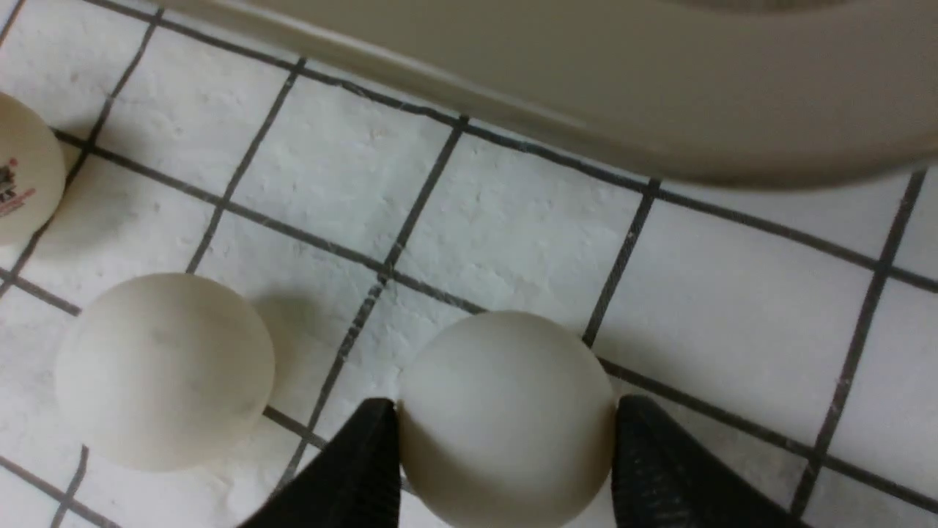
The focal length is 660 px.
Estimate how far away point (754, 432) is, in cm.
12.7
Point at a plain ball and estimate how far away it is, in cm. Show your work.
Pixel: (506, 404)
Endpoints: (400, 419), (613, 419)
Size in pixels = 613 - 400 = 213 px
Real size: about 3.5 cm
Depth = focal length * real size / size in pixels = 660 * 3.5 / 213 = 10.8 cm
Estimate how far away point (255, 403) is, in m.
0.134
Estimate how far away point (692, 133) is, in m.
0.053
